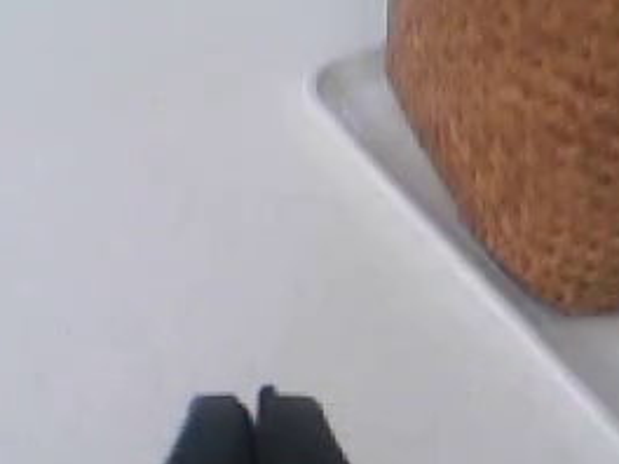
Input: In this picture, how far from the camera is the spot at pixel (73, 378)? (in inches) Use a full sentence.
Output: Seen from the camera, the spot at pixel (73, 378) lies at a depth of 16.0 in.
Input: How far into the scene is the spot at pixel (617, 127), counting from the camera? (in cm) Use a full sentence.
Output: The z-distance from the camera to the spot at pixel (617, 127) is 36.6 cm.
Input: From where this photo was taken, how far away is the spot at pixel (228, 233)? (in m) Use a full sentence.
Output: The distance between the lens and the spot at pixel (228, 233) is 0.467 m.
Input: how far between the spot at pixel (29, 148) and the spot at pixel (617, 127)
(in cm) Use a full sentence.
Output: The spot at pixel (29, 148) and the spot at pixel (617, 127) sit about 25.3 cm from each other.
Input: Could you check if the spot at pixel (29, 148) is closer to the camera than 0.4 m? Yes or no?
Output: no
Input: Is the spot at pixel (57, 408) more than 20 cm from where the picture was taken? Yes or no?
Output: yes
